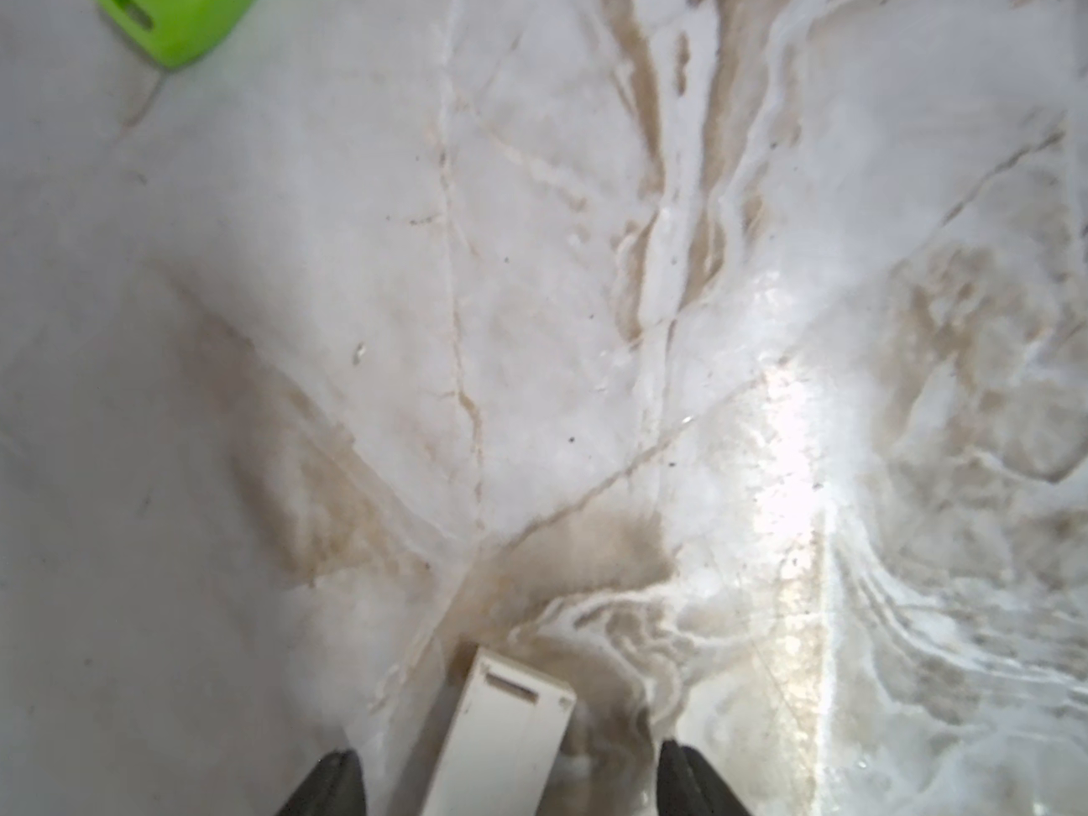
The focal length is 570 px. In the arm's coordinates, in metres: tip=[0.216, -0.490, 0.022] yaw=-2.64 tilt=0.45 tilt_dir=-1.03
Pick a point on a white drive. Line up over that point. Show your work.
White drive: pixel (483, 796)
Going straight down, the gripper lands at: (516, 752)
Offset right in the image ≈ -0.006 m
Offset up in the image ≈ -0.008 m
Image right, in the arm's axes = (cos(yaw), sin(yaw)) = (cos(-2.64), sin(-2.64)) = (-0.877, -0.481)
Image up, in the arm's axes = (-sin(yaw), cos(yaw)) = (0.481, -0.877)
Move = offset right × image right + offset up × image up = -0.006 × (-0.877, -0.481) + (-0.008) × (0.481, -0.877) = (0.001, 0.010) m
Goal = tip + move = (0.216, -0.490) + (0.001, 0.010) = (0.217, -0.480) m
Distance to move = √(0.001² + 0.010²) = 0.010 m
Lined up before moving (within 0.02 m)? 0.010 < 0.02, so yes
